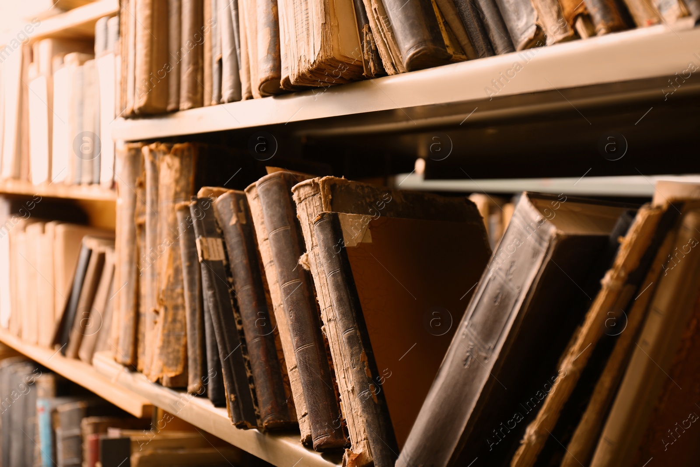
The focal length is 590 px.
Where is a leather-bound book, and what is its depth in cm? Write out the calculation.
Pixel: (300, 310)
Opposite edges: (273, 173), (330, 447)
Apparent span = sqrt((330 - 273)^2 + (447 - 173)^2) = 280 px
Actual span: about 23.3 cm
Depth = focal length * actual span / apparent span = 590 * 23.3 / 280 = 49.1 cm
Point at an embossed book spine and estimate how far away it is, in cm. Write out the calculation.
Pixel: (254, 309)
Opposite edges: (229, 192), (279, 427)
Apparent span = sqrt((279 - 229)^2 + (427 - 192)^2) = 240 px
Actual span: about 22.1 cm
Depth = focal length * actual span / apparent span = 590 * 22.1 / 240 = 54.3 cm
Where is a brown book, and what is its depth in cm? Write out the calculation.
Pixel: (389, 299)
Opposite edges: (383, 463), (389, 190)
Apparent span = sqrt((389 - 383)^2 + (463 - 190)^2) = 273 px
Actual span: about 21.8 cm
Depth = focal length * actual span / apparent span = 590 * 21.8 / 273 = 47.1 cm
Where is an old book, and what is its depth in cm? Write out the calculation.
Pixel: (330, 309)
Opposite edges: (378, 187), (384, 461)
Apparent span = sqrt((384 - 378)^2 + (461 - 187)^2) = 274 px
Actual span: about 21.8 cm
Depth = focal length * actual span / apparent span = 590 * 21.8 / 274 = 46.9 cm
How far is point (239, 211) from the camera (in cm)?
54.6
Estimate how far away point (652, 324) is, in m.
0.340
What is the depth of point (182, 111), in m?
0.626
